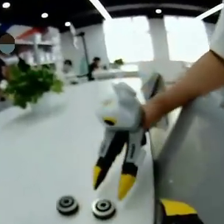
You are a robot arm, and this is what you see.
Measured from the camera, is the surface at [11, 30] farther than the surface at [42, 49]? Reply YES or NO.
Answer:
NO.
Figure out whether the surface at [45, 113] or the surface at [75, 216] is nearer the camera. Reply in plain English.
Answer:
Of the surface at [75, 216] and the surface at [45, 113], the camera is closer to the surface at [75, 216].
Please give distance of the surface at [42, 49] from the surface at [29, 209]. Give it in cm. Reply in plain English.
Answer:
The surface at [29, 209] lies at a distance from the surface at [42, 49] of about 421.0 centimeters.
